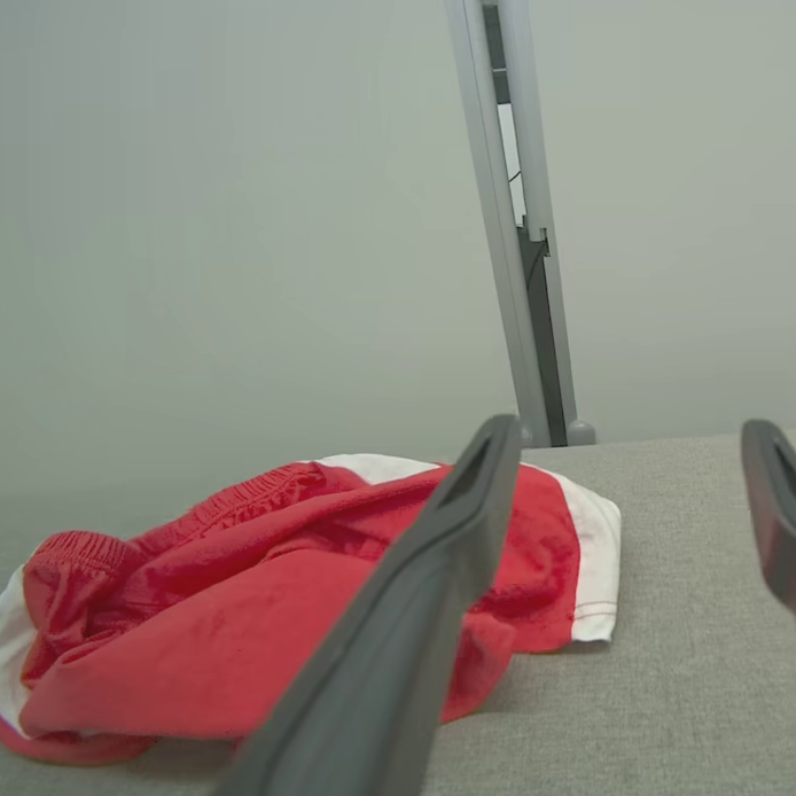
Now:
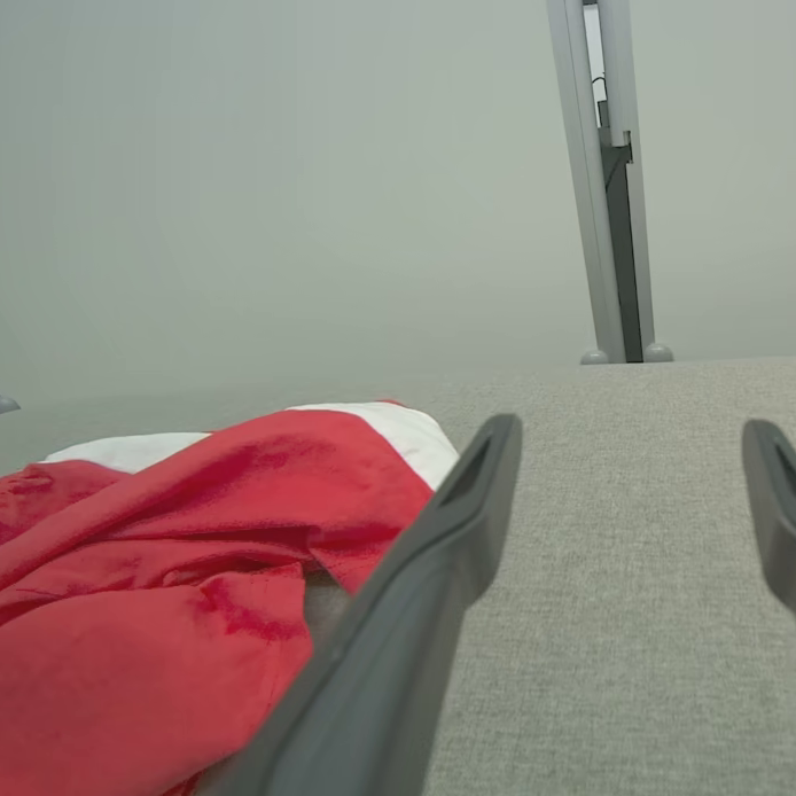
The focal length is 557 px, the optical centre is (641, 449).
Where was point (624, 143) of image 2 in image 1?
[541, 239]
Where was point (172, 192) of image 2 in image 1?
[91, 283]
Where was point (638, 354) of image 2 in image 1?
[562, 435]
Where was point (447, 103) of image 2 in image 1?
[371, 205]
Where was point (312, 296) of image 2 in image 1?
[234, 382]
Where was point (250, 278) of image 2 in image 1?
[169, 365]
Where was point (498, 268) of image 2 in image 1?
[423, 354]
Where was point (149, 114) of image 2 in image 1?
[71, 209]
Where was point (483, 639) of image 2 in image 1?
hidden
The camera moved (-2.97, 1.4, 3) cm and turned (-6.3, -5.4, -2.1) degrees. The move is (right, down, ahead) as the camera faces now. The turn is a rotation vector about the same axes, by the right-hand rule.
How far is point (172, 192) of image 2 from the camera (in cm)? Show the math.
Same point in image 1: (91, 283)
Lens distortion: too large to triangulate
Depth ~ 68.7 cm
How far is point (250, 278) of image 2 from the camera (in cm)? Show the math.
Same point in image 1: (169, 365)
Lens distortion: too large to triangulate
Depth ~ 73.8 cm
